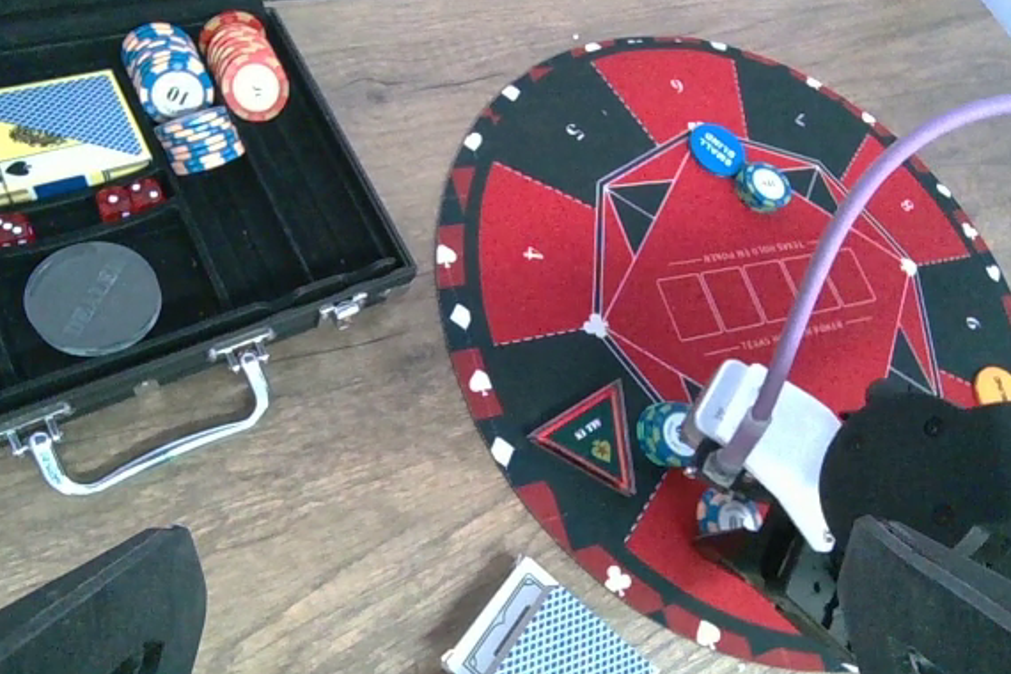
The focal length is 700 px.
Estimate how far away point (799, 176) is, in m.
0.562
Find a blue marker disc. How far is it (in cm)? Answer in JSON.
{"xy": [717, 148], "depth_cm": 54.0}
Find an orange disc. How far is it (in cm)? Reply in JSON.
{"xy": [999, 385], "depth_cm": 52.7}
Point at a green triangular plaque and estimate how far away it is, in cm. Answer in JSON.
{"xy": [591, 435], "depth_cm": 40.8}
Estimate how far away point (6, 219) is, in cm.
34.9
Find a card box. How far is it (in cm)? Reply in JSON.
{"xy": [41, 139], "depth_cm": 36.4}
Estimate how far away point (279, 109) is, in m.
0.428
